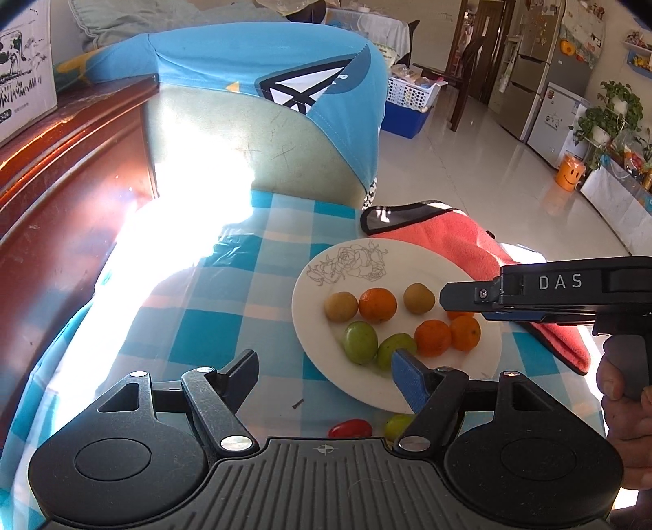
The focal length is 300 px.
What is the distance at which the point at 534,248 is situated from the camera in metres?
1.078

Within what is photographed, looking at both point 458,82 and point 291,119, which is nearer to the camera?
point 291,119

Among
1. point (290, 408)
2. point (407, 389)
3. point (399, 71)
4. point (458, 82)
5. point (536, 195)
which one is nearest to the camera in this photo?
point (407, 389)

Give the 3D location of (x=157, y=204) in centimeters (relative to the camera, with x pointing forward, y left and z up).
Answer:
(36.8, 23.7, 10.7)

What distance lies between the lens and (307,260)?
336 millimetres

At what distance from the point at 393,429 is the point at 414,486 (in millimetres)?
163

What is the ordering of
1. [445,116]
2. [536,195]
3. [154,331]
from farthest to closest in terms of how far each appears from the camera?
[445,116] → [536,195] → [154,331]

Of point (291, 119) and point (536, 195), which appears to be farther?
point (536, 195)

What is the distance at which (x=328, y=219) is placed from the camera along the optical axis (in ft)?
1.291

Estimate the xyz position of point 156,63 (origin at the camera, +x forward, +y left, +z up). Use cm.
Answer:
(26.9, 21.9, 28.0)

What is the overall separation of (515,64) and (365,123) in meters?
3.512

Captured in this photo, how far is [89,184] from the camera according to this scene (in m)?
0.236

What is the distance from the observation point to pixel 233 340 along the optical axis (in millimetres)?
249

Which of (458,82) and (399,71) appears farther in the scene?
(458,82)

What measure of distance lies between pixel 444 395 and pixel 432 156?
1.686 m

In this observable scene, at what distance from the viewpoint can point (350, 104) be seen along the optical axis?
31.8 cm

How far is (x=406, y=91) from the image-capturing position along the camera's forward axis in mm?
1415

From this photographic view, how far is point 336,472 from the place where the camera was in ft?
0.168

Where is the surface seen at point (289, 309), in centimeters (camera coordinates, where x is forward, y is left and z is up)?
(28.2, 3.5, -2.6)

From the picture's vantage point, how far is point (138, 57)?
0.259 meters

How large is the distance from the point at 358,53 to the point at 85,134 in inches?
11.90

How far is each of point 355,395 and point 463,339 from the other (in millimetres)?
110

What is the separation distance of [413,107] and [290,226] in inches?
60.29
